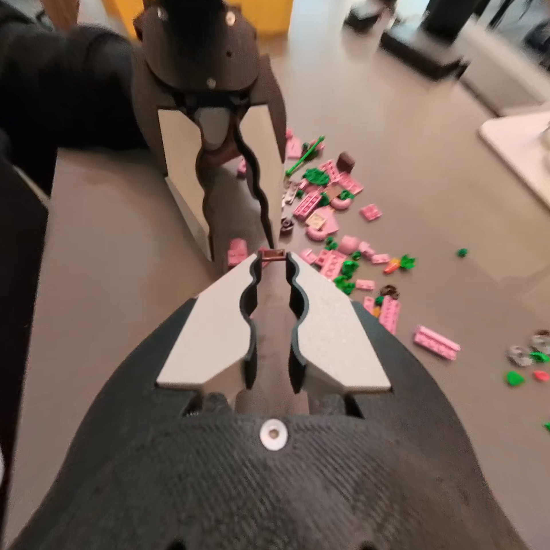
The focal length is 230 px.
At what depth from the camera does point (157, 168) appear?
262 millimetres

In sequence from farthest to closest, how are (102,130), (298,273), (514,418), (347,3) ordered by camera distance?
(347,3) > (102,130) > (514,418) > (298,273)

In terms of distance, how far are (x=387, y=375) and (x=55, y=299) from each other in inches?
9.94

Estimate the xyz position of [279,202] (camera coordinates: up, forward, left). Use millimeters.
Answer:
(57, 180, -3)

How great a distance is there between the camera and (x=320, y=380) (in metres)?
0.068

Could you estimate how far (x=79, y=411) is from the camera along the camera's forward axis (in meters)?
0.164

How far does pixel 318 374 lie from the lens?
0.068 metres

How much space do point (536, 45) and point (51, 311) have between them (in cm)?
327.8

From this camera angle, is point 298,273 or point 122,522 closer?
point 122,522

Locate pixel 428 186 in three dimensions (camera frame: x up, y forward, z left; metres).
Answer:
(0.105, 0.274, -0.182)

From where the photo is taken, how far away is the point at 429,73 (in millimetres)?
373

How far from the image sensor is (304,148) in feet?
0.937

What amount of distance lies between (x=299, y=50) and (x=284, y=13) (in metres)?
0.062

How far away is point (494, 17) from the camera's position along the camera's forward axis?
4.219 ft

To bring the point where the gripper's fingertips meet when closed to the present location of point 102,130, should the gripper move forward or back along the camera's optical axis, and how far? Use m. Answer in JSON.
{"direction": "forward", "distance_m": 0.102}

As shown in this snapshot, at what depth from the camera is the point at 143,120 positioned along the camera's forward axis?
14.6 cm

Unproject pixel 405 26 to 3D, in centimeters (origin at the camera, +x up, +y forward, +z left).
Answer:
(43.4, 40.3, -22.8)

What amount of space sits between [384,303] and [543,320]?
15.2cm

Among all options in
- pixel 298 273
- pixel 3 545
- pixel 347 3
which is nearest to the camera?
pixel 298 273

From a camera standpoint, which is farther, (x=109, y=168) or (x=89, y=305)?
(x=109, y=168)

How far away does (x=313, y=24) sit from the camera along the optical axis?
0.435m

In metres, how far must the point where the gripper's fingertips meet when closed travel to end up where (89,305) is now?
0.166

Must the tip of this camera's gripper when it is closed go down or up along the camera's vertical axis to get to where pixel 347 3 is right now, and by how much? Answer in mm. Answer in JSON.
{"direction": "up", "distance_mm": 553}

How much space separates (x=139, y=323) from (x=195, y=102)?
0.169m

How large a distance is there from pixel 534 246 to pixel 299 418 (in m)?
0.338

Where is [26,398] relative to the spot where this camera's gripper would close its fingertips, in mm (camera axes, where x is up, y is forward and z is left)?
(-102, 12, 178)

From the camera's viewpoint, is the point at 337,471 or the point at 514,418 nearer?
the point at 337,471
